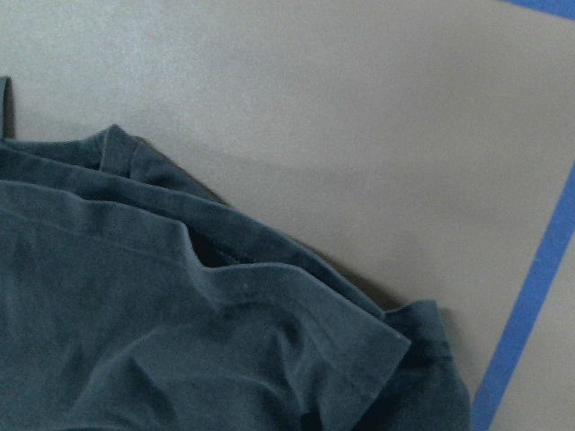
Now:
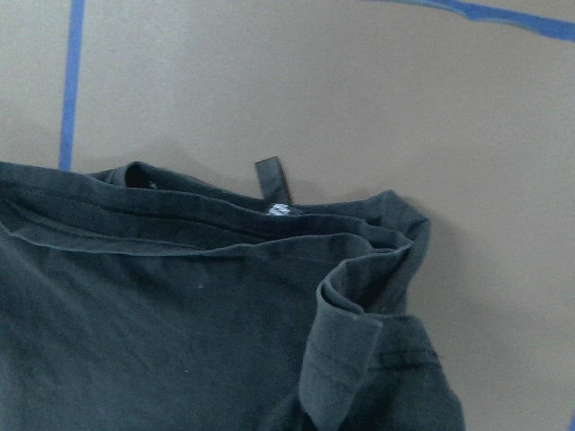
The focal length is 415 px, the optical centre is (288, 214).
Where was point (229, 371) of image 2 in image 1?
out of view
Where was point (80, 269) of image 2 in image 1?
out of view
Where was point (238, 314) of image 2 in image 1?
out of view
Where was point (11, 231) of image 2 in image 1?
out of view
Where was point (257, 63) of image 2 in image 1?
out of view
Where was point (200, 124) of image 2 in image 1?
out of view
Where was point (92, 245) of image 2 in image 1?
out of view
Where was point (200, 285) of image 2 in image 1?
out of view
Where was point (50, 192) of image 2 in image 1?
out of view
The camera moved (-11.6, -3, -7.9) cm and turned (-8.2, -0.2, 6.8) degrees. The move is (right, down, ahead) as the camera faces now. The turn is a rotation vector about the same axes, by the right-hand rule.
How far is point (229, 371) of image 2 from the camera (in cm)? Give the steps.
Match in image 1: out of view, so can't triangulate
Depth by eye ≈ 29.0 cm
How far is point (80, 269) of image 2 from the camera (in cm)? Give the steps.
Match in image 1: out of view, so can't triangulate
Depth by eye ≈ 30.3 cm
